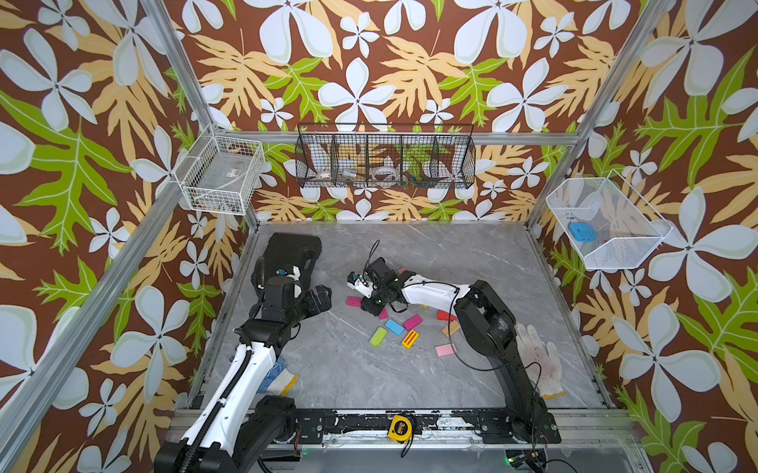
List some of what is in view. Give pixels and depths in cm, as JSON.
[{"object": "blue block", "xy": [396, 328], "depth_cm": 92.2}, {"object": "green block", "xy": [376, 340], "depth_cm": 90.2}, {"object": "black wire basket", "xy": [348, 156], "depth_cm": 101.6}, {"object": "magenta block", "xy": [413, 322], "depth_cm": 94.9}, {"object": "yellow red striped block", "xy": [411, 338], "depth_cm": 90.0}]
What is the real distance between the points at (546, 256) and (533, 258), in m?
0.104
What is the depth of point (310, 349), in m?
0.890
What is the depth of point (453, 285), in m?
0.630
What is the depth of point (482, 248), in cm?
115.0
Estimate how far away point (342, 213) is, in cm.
123.5
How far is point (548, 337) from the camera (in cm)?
91.3
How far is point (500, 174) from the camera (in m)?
1.079
